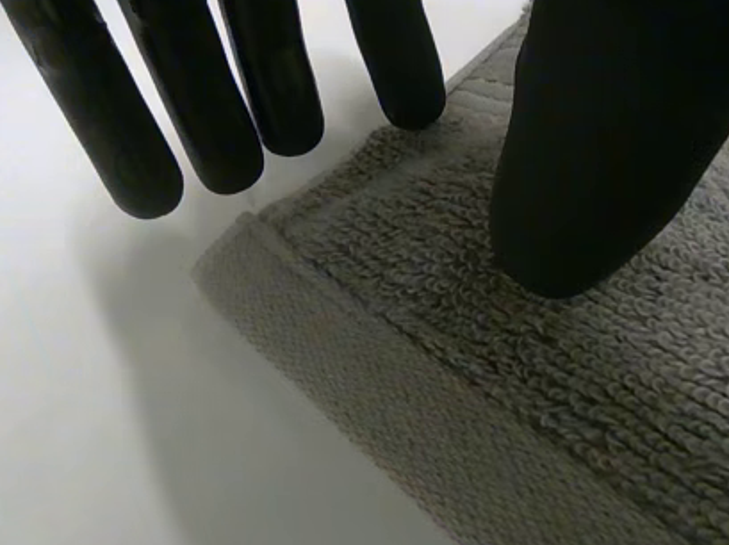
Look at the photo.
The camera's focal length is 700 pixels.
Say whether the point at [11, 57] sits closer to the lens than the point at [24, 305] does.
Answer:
no
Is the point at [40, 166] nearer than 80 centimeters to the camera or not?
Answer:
yes
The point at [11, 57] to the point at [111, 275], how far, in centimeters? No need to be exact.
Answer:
22 centimeters
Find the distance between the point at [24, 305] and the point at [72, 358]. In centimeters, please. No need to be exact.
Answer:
4 centimeters
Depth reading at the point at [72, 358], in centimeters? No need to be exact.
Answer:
28 centimeters
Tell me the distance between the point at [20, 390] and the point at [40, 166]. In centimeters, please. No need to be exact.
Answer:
14 centimeters
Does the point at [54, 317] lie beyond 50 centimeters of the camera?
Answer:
no
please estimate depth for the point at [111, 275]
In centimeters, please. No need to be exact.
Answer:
30 centimeters
